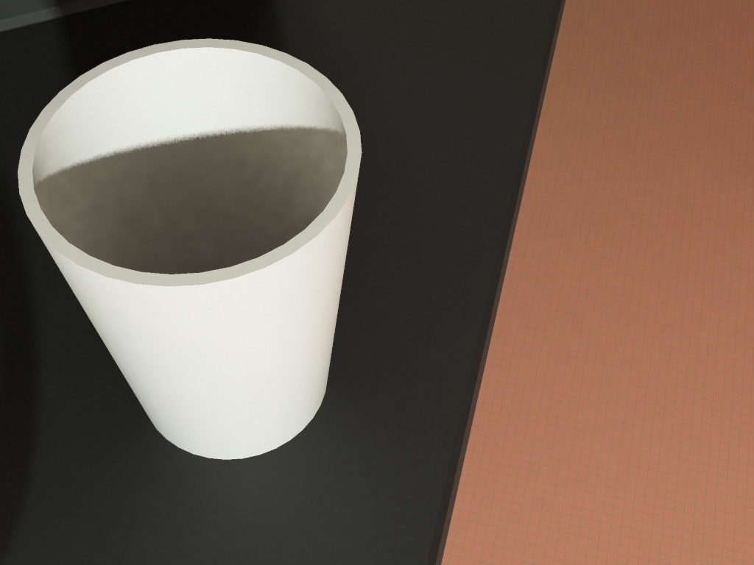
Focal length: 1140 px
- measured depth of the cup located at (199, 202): 29.3 cm
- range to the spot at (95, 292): 23.0 cm
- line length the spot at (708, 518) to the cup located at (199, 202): 82.1 cm
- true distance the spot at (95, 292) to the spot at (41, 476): 8.4 cm
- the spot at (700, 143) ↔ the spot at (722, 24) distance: 21.4 cm
